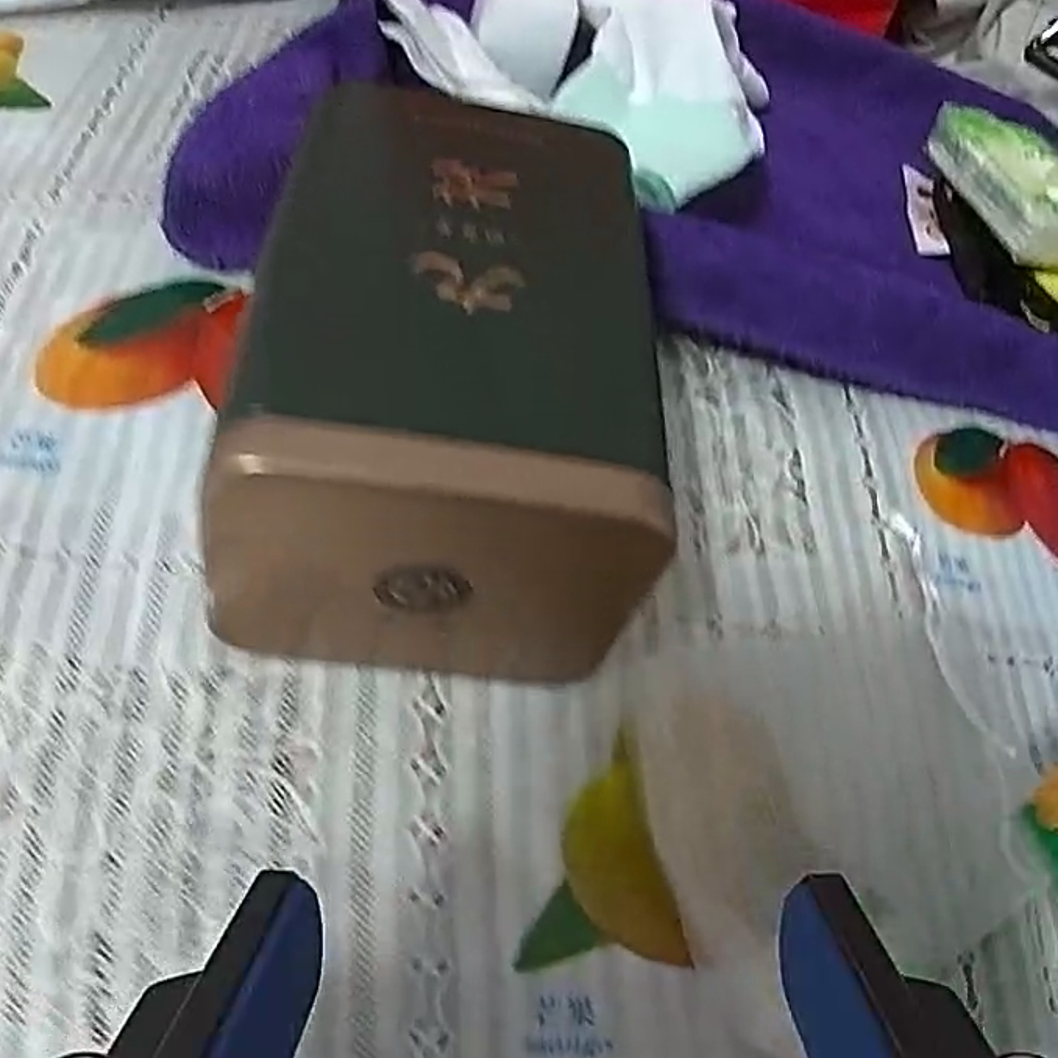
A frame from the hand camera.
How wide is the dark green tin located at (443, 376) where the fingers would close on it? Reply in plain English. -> The dark green tin located at (443, 376) has a width of 0.074 m.
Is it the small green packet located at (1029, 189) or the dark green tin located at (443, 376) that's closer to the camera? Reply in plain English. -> The nearer to the camera, of the small green packet located at (1029, 189) and the dark green tin located at (443, 376), is the dark green tin.
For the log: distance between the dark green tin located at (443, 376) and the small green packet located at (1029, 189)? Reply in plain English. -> From the dark green tin located at (443, 376) to the small green packet located at (1029, 189) it is 0.244 m.
